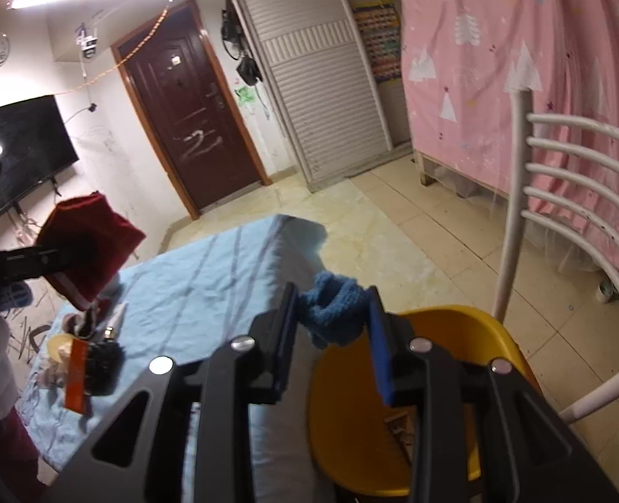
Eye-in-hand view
Q: What's the camera depth reading for the white chair seen at (518,198) in centimeters? Round it.
A: 30
Q: nearer the camera? pixel (356,311) or the yellow bin seen at (363,408)
A: pixel (356,311)
Q: Would pixel (412,249) be more than 310 cm from the camera in this shot? Yes or no?
A: no
Q: Quick one: how much further out is pixel (399,36) than pixel (124,297) in centimeters? Round it.
A: 122
Q: Report the depth value at pixel (328,201). Measure in centimeters. Round it.
A: 195
Q: How far does pixel (447,347) lie from the point of view of this shot in centimeters? Round it.
A: 32
